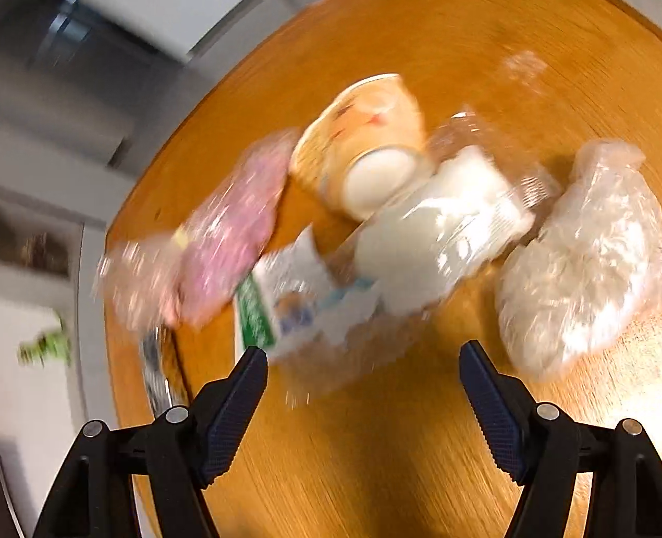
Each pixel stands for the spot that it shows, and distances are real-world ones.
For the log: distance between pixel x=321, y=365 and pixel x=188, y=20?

2.426 m

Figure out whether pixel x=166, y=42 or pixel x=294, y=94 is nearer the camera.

Pixel x=294, y=94

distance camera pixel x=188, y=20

1.540 m

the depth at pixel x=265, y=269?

0.209 m

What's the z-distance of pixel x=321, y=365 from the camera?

0.188 m

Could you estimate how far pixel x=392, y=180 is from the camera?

0.146 m

